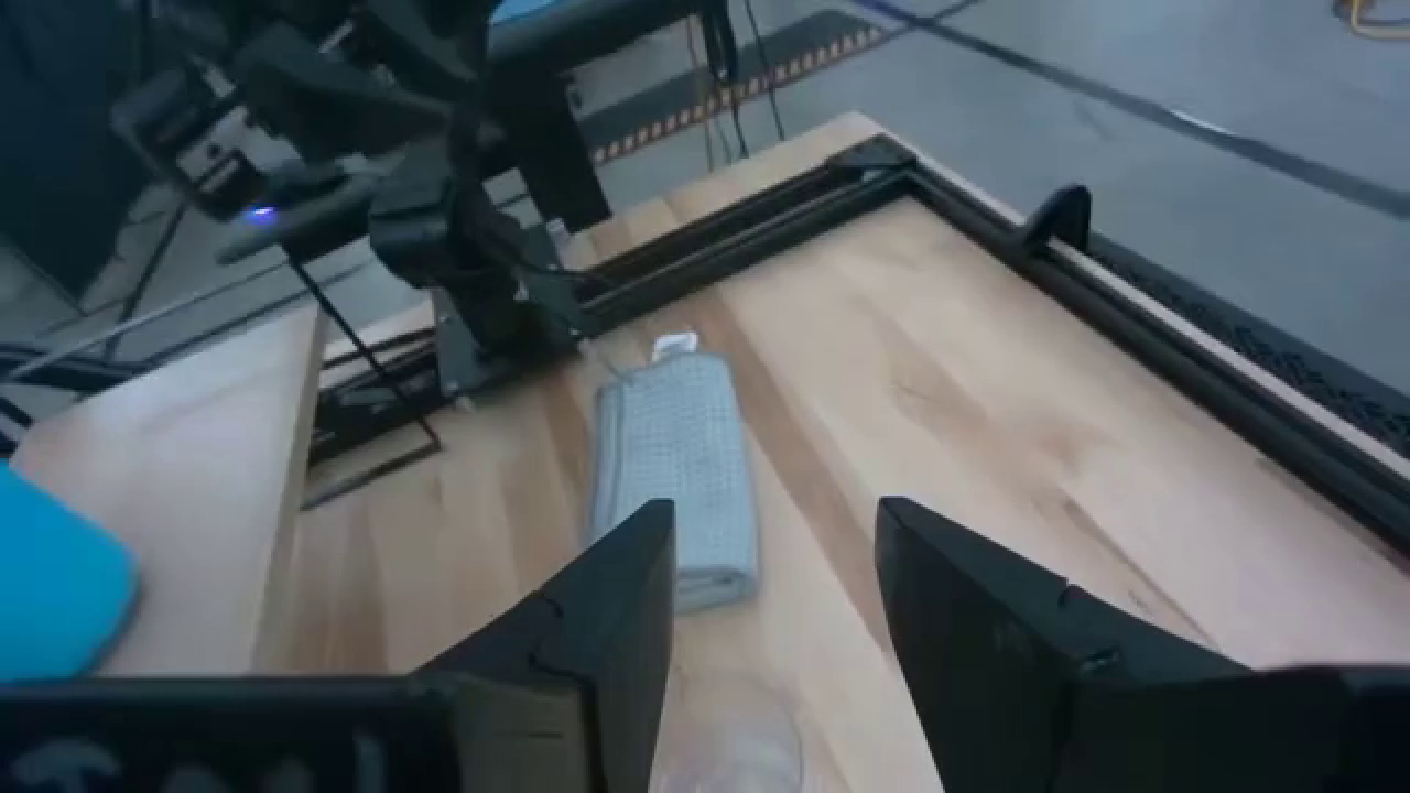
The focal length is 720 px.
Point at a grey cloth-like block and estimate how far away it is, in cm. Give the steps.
Pixel: (673, 454)
Edge pixels: (595, 481), (750, 481)
Apparent span = 750 − 595 = 155 px
Physical span ≈ 10.2 cm
Distance = focal length × physical span ÷ apparent span = 720 × 10.2 ÷ 155 = 47.4 cm
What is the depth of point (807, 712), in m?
0.35
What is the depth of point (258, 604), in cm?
28.8
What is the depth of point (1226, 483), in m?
0.37
